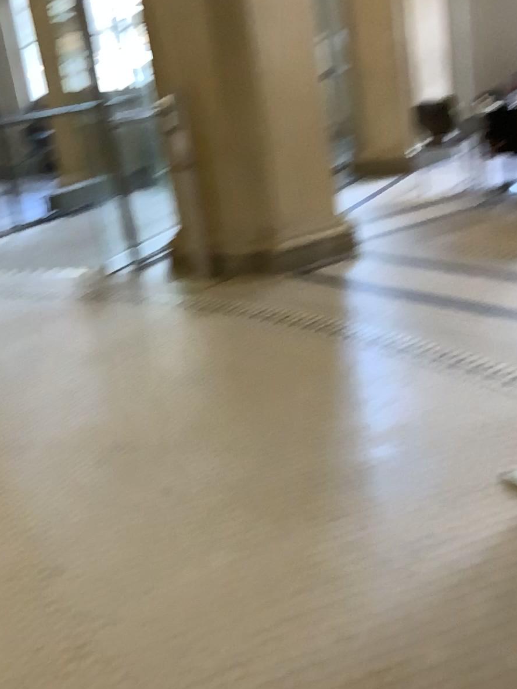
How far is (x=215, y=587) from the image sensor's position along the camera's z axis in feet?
9.15

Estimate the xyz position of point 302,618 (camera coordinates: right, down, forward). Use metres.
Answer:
(0.12, 0.77, 2.56)

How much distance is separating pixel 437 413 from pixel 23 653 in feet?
6.36

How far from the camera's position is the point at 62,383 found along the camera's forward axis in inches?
195

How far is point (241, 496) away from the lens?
11.0 ft

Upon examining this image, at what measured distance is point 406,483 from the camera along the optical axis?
128 inches

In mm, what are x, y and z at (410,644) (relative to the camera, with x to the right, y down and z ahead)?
(397, 781, 2379)

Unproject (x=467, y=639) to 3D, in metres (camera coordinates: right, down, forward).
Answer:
(0.54, 0.77, 2.36)

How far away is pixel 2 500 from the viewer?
12.0 ft

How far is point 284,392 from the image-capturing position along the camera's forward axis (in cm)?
434

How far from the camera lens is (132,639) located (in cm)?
260

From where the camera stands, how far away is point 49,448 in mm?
4093

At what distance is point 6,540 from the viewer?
332cm
